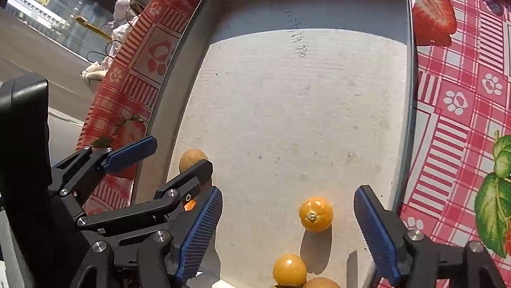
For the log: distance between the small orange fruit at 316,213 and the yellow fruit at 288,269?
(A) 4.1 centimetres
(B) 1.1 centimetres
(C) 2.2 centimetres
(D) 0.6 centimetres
A
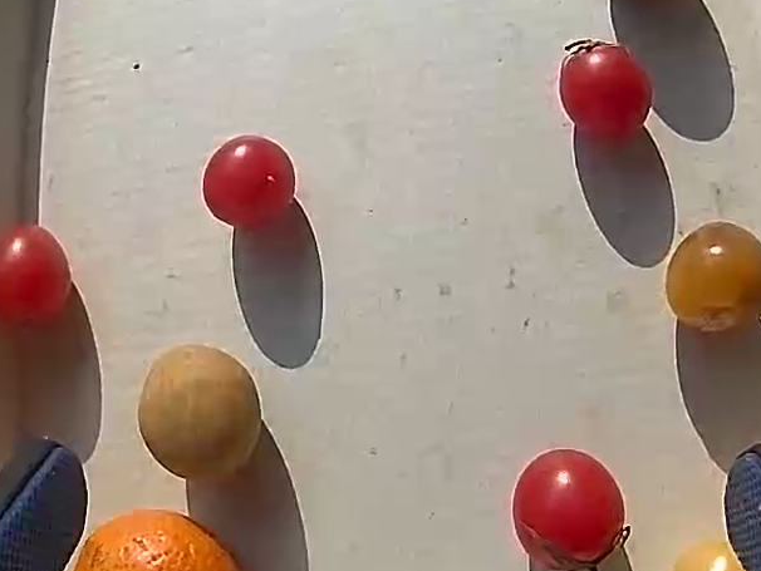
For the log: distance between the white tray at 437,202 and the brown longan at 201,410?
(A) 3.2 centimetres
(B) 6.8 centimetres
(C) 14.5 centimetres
B
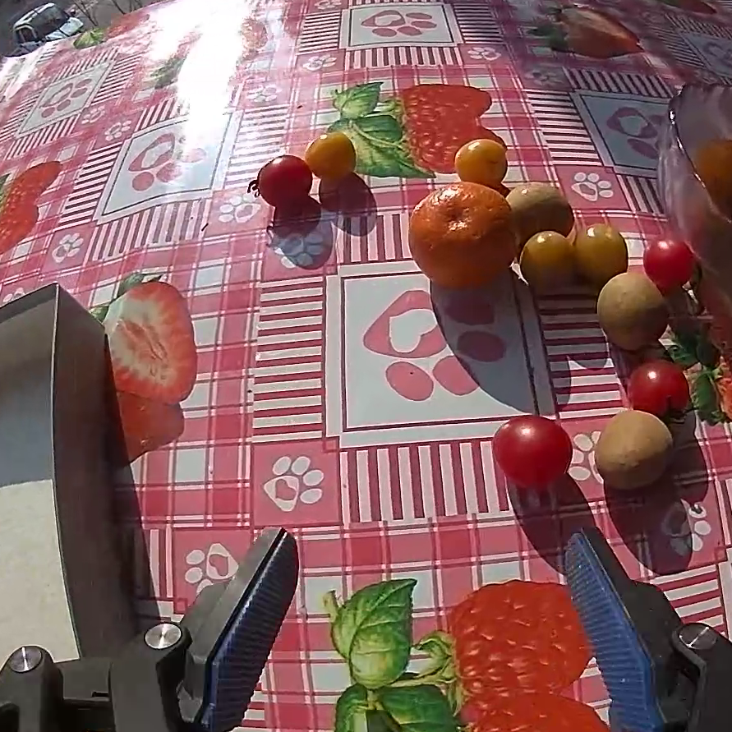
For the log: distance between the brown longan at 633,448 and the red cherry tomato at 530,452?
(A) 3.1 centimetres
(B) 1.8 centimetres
A
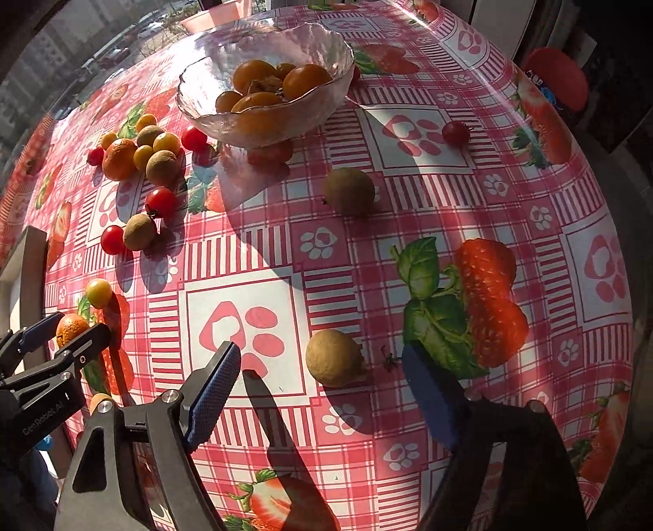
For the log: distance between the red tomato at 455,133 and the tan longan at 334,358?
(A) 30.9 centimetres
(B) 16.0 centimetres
B
